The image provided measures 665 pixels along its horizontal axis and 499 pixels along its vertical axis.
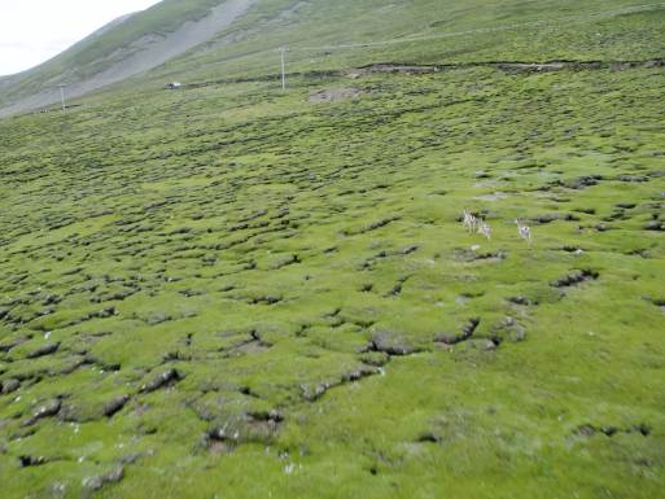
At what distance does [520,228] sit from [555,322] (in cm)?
692

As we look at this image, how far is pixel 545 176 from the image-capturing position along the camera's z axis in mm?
29361

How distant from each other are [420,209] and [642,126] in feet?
74.1

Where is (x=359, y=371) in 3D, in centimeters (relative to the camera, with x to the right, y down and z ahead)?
(71, 319, 1329)

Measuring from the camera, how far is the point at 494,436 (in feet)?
33.9

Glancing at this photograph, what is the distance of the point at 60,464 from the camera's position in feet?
36.2

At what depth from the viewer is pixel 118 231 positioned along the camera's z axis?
3247cm

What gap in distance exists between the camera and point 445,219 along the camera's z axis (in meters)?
24.4

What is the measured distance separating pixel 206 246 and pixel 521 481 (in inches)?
815

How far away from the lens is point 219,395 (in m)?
12.9

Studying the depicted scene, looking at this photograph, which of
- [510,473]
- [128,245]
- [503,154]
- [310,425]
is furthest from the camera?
[503,154]

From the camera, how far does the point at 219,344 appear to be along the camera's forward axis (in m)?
15.8

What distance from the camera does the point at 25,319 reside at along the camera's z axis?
67.0 feet

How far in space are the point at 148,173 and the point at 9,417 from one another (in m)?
41.0

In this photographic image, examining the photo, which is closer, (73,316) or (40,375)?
(40,375)

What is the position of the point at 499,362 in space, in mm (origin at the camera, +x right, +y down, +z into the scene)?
(4213, 2847, 12913)

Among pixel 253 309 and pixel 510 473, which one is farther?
pixel 253 309

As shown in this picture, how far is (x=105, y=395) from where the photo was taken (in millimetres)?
13711

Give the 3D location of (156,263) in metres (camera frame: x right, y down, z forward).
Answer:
(-8.83, 0.71, 25.08)

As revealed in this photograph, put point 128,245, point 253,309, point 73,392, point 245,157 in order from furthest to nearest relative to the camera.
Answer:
point 245,157 > point 128,245 > point 253,309 > point 73,392

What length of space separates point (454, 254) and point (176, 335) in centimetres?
1079

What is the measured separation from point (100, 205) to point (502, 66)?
59986 millimetres

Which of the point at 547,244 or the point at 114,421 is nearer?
the point at 114,421
